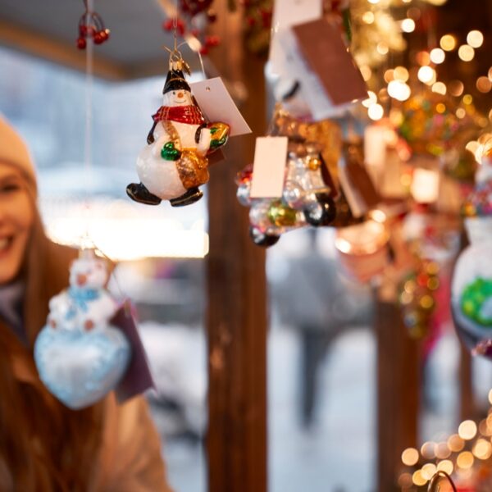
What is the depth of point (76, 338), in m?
1.101
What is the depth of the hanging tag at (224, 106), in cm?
99.5
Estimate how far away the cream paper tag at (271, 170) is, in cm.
108.6
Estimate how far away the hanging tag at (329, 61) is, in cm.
113.2
